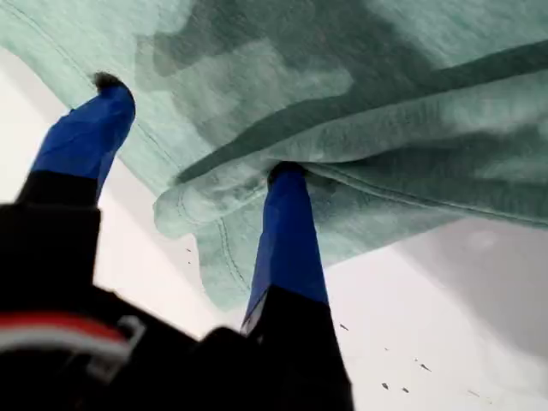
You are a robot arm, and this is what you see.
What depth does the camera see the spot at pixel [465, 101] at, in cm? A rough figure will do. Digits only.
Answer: 11
